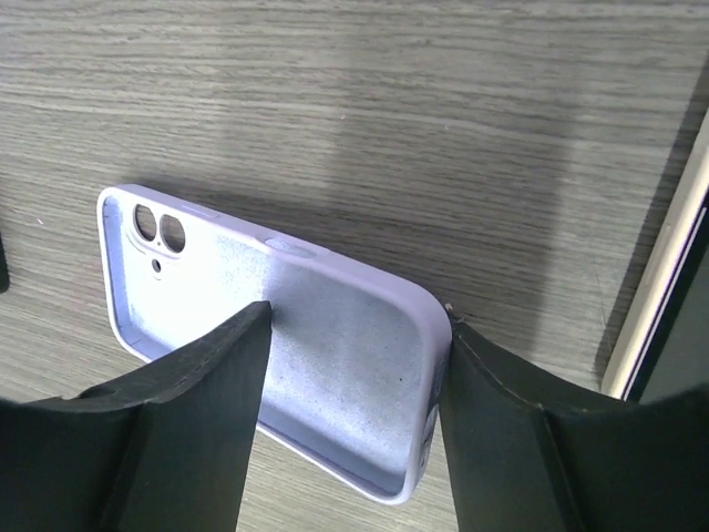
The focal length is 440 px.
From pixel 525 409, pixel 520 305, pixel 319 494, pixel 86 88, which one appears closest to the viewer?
pixel 525 409

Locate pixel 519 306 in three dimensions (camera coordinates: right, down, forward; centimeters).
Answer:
(5.3, 1.3, 14.0)

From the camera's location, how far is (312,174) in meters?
0.15

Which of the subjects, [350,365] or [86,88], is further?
[86,88]

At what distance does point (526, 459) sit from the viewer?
0.07 m

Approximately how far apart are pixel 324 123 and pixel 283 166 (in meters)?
0.02

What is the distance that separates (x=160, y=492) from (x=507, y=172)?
117 millimetres

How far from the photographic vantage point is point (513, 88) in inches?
4.77

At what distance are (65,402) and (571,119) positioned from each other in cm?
13.3

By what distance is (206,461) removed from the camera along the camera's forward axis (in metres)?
0.09

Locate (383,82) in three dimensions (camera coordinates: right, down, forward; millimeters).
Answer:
(9, -56, 133)

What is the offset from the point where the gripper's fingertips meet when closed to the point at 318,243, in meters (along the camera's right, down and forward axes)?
(-0.011, -0.026, 0.008)

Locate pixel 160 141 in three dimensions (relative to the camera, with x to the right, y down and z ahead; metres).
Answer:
(-0.076, -0.048, 0.167)

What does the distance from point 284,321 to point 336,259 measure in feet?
0.10

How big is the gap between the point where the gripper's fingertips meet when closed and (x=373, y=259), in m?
0.02

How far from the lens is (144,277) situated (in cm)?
18.2

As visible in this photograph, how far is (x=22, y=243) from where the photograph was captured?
0.21 metres

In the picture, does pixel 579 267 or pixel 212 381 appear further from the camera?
pixel 579 267

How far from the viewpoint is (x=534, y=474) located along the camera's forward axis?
64 millimetres

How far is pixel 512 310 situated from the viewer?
14.1cm

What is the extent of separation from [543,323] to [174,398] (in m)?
0.11

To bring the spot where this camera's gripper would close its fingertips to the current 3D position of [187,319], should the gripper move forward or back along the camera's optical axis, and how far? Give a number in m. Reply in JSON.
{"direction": "forward", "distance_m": 0.028}

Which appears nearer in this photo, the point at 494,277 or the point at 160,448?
the point at 160,448

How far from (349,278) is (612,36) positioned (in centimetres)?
9.4

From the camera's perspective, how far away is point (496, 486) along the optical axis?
0.265ft

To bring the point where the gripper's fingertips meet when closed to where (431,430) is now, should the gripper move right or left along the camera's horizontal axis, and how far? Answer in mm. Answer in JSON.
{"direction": "right", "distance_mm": 26}

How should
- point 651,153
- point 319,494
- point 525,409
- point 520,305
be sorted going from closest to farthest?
point 525,409 < point 651,153 < point 520,305 < point 319,494
